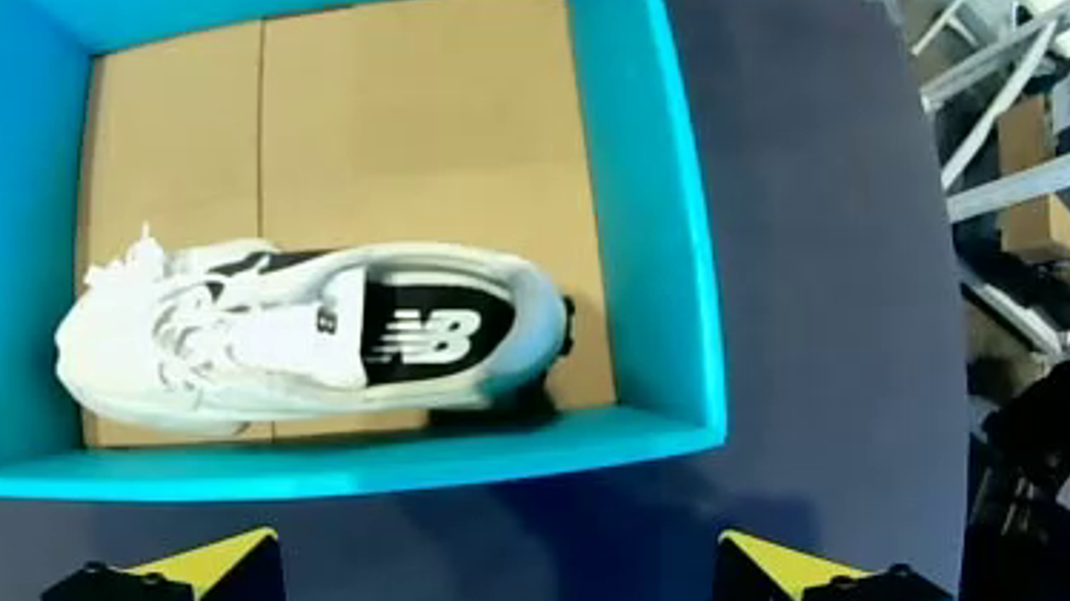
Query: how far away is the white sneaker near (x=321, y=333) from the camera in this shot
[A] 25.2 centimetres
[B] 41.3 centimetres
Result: [A]
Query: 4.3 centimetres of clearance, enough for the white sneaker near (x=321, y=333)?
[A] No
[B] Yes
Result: [A]
